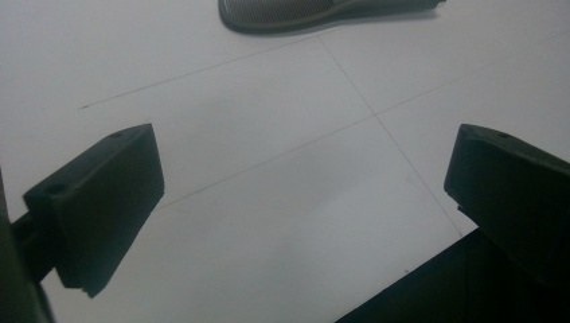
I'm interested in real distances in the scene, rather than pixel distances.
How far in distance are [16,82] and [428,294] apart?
31.6 cm

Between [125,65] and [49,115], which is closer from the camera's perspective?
[49,115]

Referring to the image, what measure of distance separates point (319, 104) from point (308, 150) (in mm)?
43

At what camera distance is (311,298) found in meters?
0.173

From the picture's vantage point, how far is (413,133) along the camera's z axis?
231 mm

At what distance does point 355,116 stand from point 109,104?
7.25 inches

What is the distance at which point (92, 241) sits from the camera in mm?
61

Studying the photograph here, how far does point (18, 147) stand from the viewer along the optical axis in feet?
0.619

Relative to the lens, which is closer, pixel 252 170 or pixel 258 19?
pixel 252 170

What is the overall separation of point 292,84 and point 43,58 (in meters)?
0.190

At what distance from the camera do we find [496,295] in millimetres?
188

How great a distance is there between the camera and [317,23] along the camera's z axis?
0.266 meters

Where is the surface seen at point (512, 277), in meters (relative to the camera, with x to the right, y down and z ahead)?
(0.152, 0.077, 0.193)

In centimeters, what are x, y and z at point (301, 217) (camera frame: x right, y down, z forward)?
(1.1, 3.7, 19.2)

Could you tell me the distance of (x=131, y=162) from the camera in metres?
0.074

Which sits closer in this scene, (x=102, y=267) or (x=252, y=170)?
(x=102, y=267)

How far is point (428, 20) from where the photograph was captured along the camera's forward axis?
11.41 inches

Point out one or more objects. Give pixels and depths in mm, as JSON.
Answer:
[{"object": "hairbrush", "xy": [289, 14], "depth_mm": 263}]
